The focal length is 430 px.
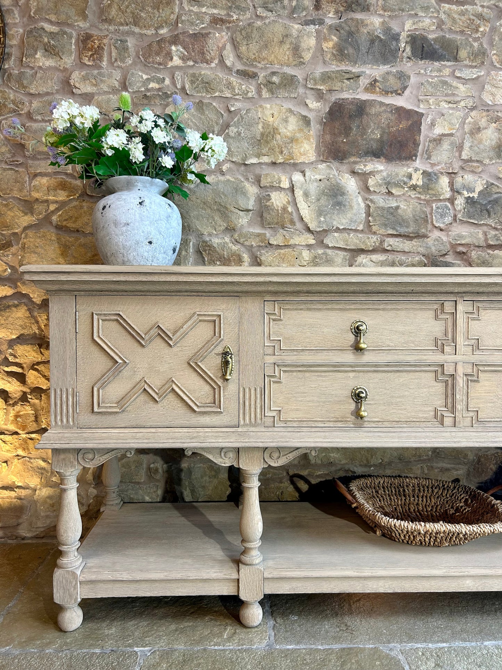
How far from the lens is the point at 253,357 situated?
4.81 ft

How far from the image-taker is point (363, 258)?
80.6 inches

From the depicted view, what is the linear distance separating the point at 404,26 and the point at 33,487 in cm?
276

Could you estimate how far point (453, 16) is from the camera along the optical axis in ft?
6.57

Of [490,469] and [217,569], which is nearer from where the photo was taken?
[217,569]

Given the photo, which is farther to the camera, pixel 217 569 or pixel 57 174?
pixel 57 174

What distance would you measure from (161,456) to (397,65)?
2.13 meters

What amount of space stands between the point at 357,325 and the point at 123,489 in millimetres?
1361

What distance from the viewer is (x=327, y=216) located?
2021 mm

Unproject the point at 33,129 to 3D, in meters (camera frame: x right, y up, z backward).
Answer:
(-0.99, 0.93, -1.97)

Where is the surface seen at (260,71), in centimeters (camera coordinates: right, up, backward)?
(4, 121, -199)

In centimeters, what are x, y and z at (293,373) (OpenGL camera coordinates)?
(14, -13, -148)

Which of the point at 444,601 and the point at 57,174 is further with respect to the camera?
the point at 57,174

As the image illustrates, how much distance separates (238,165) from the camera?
201 cm

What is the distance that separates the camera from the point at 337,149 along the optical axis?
2014mm

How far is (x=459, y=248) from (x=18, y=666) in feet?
7.69

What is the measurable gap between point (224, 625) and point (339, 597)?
48cm

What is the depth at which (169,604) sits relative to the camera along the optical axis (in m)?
1.63

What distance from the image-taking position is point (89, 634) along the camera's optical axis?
1474 millimetres

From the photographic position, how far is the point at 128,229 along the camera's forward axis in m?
1.49

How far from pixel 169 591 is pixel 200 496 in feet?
1.97
